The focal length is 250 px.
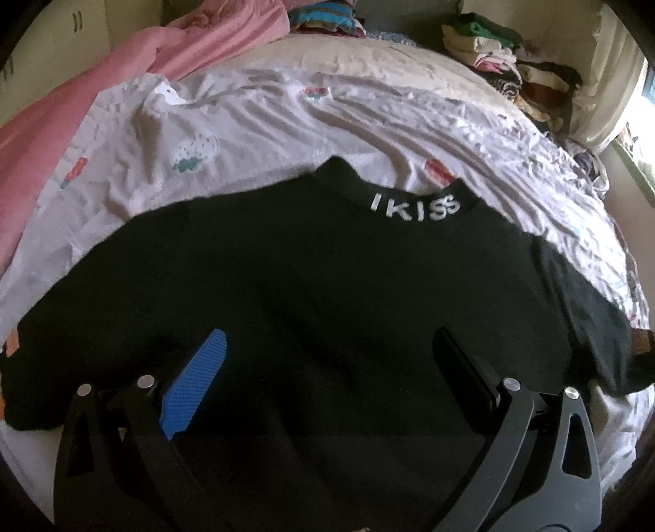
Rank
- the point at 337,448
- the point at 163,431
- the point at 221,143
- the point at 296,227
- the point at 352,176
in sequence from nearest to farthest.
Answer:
the point at 163,431
the point at 337,448
the point at 296,227
the point at 352,176
the point at 221,143

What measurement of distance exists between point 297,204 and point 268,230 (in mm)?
33

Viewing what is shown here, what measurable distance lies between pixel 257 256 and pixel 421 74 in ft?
2.770

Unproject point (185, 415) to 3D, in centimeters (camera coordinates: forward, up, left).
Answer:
(6.2, -5.1, 4.7)

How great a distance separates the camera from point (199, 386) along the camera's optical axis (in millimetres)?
76

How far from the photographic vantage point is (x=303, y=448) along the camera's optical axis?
0.368 feet

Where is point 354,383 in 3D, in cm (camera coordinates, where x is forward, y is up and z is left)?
(13.4, -7.1, -1.6)

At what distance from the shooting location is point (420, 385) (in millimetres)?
131

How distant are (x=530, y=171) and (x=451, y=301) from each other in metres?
0.374

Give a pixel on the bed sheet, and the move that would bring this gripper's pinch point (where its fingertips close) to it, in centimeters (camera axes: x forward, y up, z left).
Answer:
(266, 119), offset (15.9, 22.2, 8.0)

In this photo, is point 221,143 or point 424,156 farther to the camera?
point 424,156

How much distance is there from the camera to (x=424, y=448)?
114 millimetres

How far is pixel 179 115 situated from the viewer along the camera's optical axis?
0.266 m

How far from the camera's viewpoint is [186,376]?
0.070 metres

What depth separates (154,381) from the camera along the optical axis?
0.062m

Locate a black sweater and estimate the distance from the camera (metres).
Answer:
(311,287), 0.158 metres

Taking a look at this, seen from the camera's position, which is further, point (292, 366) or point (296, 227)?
point (296, 227)

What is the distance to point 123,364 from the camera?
0.363 ft

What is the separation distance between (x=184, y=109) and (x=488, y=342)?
1.539 ft
